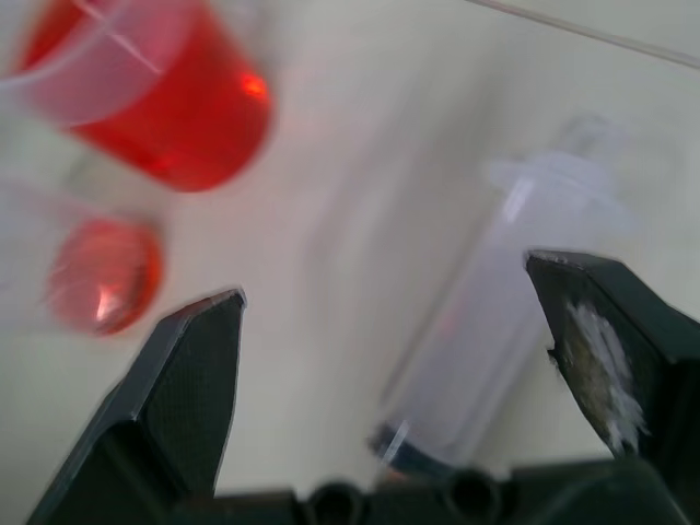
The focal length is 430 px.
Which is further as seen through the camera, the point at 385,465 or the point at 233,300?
the point at 385,465

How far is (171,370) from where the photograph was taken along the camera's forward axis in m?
0.066

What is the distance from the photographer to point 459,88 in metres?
0.194

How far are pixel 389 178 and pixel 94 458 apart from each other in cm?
15.8

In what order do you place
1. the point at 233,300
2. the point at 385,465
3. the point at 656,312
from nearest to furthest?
the point at 656,312 < the point at 233,300 < the point at 385,465

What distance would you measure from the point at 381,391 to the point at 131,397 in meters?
0.117

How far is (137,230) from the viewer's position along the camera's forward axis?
21.3 cm

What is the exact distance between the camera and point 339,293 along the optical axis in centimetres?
18.5

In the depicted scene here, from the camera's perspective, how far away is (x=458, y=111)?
0.191m

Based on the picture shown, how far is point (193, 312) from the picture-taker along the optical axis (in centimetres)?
8.1

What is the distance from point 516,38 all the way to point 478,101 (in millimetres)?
38

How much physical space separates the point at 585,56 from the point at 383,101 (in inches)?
3.60

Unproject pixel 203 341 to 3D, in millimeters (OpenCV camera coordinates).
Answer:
(-26, 14, 79)

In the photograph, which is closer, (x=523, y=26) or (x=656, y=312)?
(x=656, y=312)

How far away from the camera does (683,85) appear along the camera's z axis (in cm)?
17.8

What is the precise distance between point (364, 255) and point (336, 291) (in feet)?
0.065

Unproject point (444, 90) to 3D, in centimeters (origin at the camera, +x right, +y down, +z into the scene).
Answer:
(4.6, -7.8, 19.6)

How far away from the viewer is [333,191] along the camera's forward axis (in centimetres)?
19.5

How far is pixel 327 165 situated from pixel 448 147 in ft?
0.180

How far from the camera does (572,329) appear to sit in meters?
0.080

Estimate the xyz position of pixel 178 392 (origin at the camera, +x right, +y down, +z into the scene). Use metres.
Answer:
(-0.026, 0.020, 0.067)

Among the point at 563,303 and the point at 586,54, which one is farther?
the point at 586,54

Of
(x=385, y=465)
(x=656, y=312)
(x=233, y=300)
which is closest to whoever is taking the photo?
(x=656, y=312)
